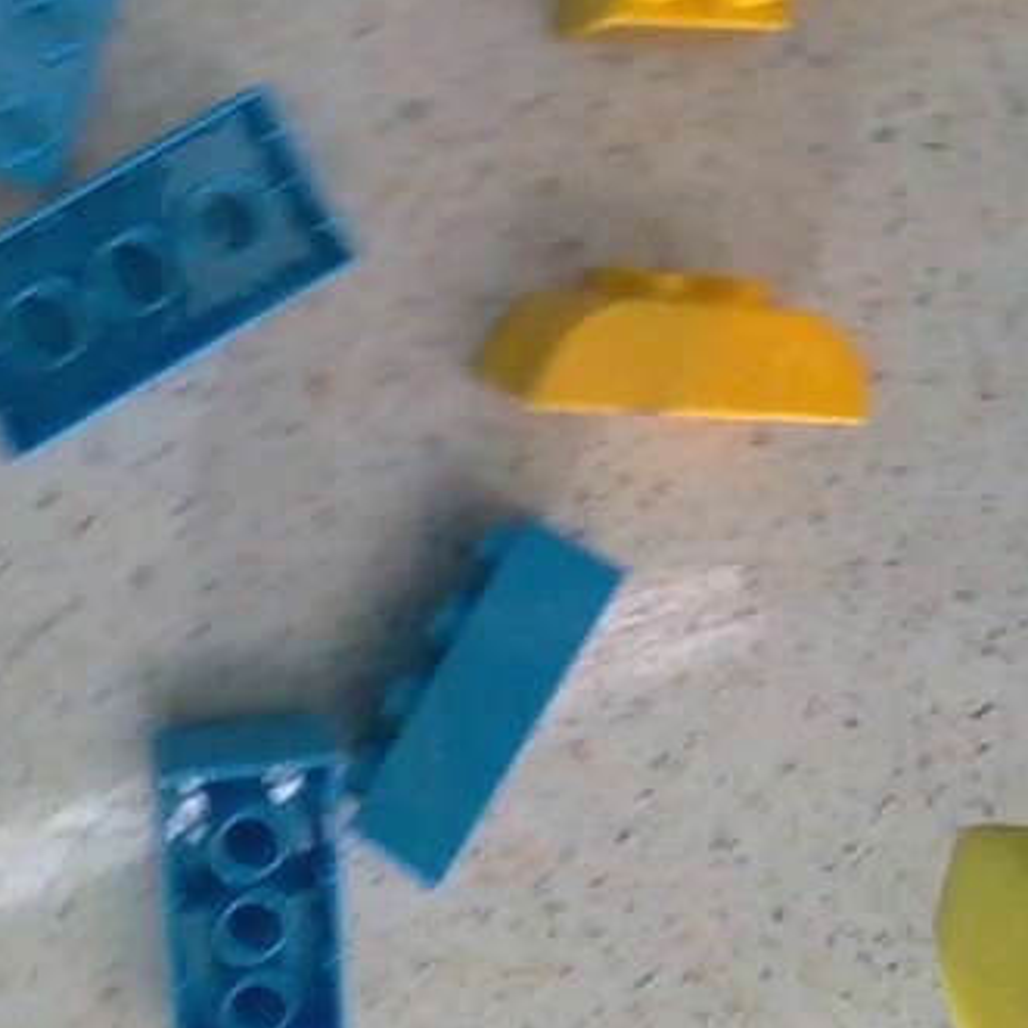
Is the blue lego at (x=442, y=743) narrow enough to fit between the fingers when they open to 4.6 centimetres?
=> Yes
Toward the blue lego at (x=442, y=743), does the blue brick at (x=194, y=237) need to move up or down in the image?
=> Down
Must the blue brick at (x=194, y=237) go left or right to be in the horizontal centre of the picture?
=> Right
Which horizontal direction does the blue brick at (x=194, y=237) take toward the blue lego at (x=442, y=743) in this image, right or left?
=> Right
